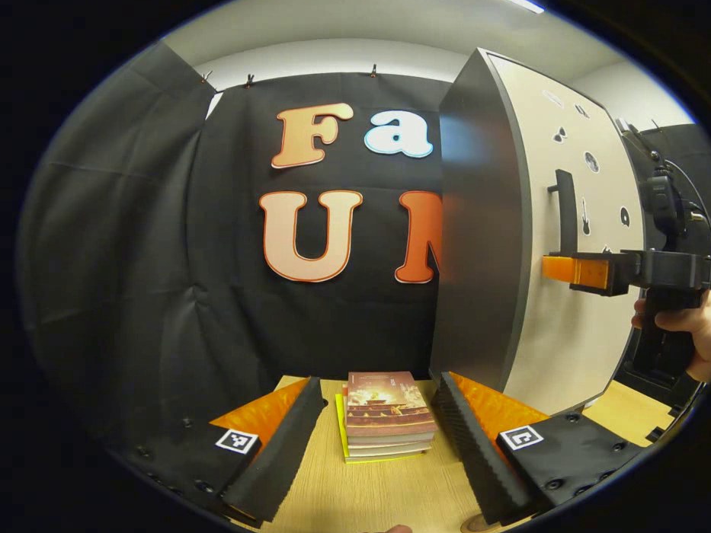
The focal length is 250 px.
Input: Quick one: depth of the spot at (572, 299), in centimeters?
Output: 24.6
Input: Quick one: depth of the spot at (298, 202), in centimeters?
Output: 73.8
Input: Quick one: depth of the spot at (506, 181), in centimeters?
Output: 27.8
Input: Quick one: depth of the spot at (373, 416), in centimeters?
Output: 39.8
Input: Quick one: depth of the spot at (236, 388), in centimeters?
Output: 75.4
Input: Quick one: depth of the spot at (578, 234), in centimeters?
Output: 23.3
